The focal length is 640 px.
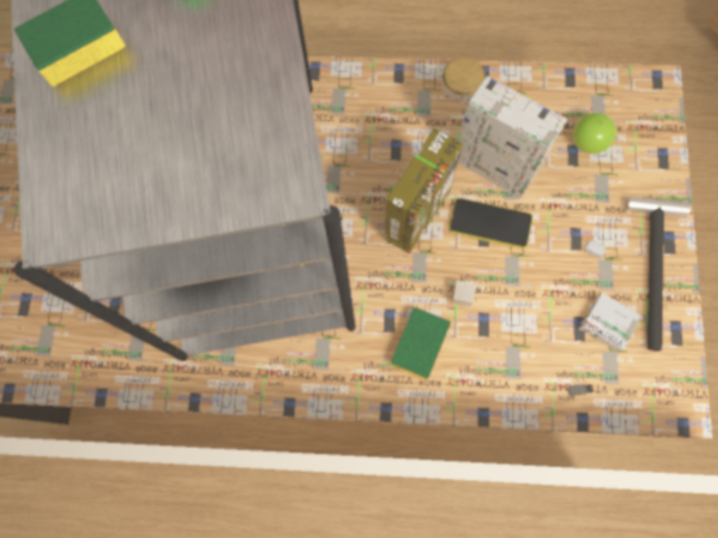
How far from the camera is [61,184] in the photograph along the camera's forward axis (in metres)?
0.67

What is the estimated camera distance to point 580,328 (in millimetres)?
1161

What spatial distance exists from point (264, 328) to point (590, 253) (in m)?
0.62

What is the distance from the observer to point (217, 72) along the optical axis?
2.294 ft

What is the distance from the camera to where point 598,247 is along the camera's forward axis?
1204mm

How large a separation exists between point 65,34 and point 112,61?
0.05 m

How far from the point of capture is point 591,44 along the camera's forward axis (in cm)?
227.1

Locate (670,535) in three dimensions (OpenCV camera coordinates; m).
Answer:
(0.887, 0.759, 1.800)

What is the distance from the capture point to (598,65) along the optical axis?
4.355ft

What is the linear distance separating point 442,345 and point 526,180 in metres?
0.34

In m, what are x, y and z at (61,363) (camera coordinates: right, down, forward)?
(-0.552, 0.176, 1.174)

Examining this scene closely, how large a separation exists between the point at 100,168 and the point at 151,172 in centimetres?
5.4

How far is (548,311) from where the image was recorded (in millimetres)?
1181

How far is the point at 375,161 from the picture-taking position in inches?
50.30

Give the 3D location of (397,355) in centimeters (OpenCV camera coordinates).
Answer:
(6.8, 15.4, 113.5)

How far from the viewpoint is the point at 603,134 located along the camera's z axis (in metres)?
1.21

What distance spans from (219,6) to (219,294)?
15.02 inches

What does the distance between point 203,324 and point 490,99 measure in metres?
0.60
